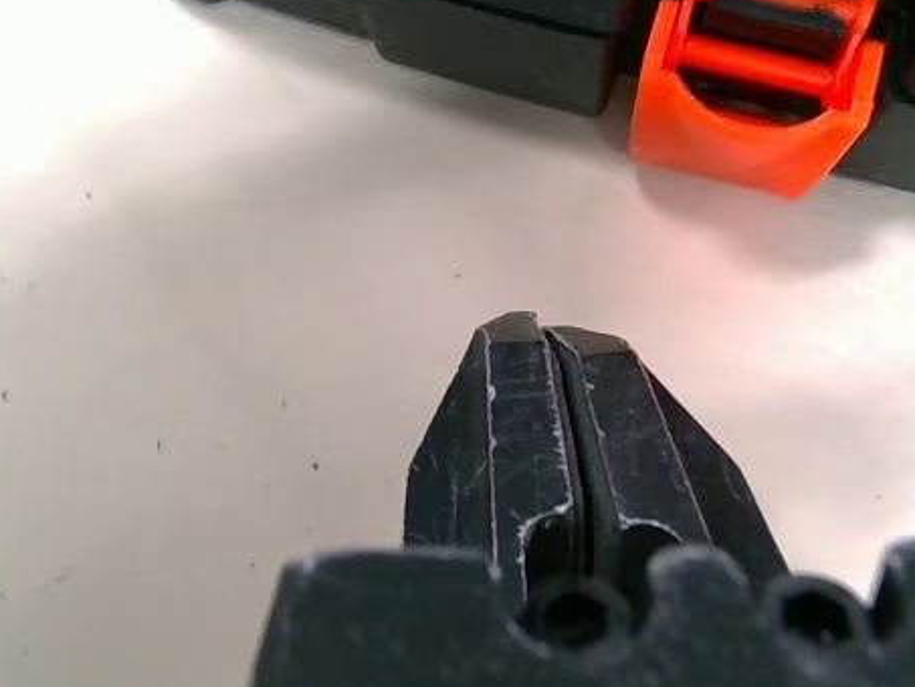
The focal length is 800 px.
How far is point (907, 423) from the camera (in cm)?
11.4
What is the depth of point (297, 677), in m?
0.051
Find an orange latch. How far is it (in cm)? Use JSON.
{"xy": [736, 142], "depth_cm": 10.4}
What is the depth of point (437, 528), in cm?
6.5
